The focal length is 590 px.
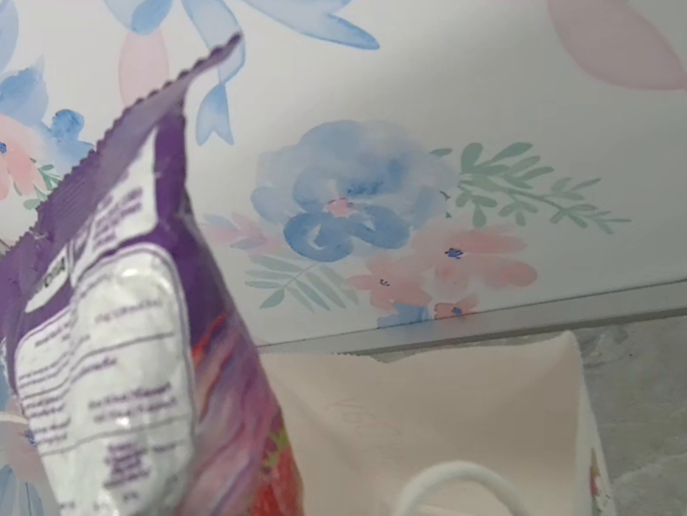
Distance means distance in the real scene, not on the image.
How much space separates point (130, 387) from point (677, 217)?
491mm

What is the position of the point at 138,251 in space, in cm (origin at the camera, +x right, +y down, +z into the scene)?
(-2.7, -0.1, 7.5)

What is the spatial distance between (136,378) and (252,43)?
385 mm

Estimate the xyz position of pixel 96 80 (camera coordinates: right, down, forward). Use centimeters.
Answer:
(-19.8, -13.8, 44.9)

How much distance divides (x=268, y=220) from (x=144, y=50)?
184 mm

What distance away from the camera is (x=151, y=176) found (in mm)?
78

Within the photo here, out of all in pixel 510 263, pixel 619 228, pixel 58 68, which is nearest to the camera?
pixel 58 68

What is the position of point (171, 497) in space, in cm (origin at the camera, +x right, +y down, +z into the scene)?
(-2.3, 3.0, 7.4)

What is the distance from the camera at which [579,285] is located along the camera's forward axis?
1.827 ft

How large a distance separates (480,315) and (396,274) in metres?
0.08

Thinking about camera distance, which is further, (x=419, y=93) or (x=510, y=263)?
(x=510, y=263)

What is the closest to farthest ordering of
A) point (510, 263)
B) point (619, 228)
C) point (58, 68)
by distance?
point (58, 68)
point (619, 228)
point (510, 263)

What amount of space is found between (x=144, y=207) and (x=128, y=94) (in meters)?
0.42

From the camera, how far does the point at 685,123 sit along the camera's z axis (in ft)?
1.47

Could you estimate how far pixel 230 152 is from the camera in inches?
19.39

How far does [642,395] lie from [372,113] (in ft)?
0.83

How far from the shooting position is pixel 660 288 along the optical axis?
0.53 m

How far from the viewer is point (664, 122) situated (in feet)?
1.47

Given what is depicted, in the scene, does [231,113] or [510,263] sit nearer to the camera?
[231,113]

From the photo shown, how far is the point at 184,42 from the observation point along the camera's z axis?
1.384 feet

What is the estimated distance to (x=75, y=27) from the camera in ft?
1.36

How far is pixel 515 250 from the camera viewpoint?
21.24 inches
